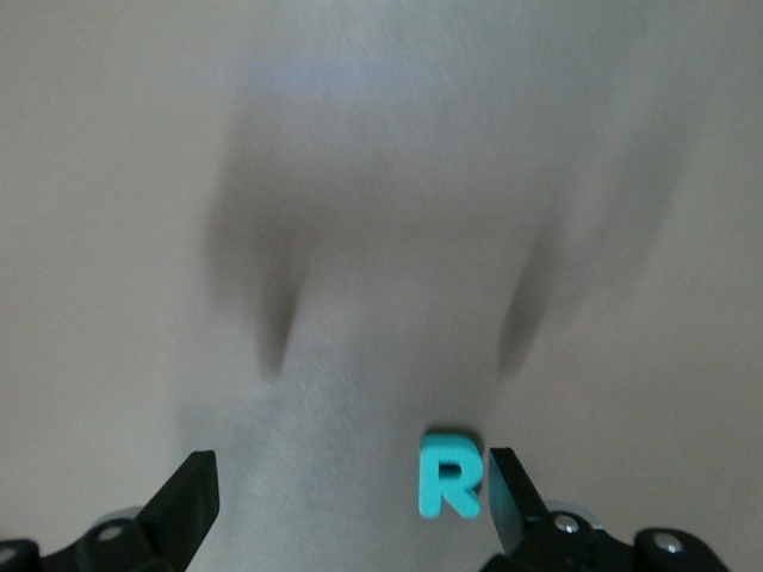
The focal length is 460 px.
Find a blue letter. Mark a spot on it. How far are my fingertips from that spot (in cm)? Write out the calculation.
Where the fingertips would meet: at (353, 455), depth ~ 16.4 cm
Blue letter: at (448, 459), depth ~ 18.2 cm
Ahead = object depth - fingertip depth = 18.2 - 16.4 = 1.8 cm
Right of the fingertips ~ 3.6 cm
Down from the fingertips ~ 0.8 cm
Total distance = sqrt(ahead**2 + right**2 + down**2) = sqrt(1.8**2 + 3.6**2 + 0.8**2) = 4.1 cm
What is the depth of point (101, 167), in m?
0.162
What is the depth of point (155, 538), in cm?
11.1
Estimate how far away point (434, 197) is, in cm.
16.3
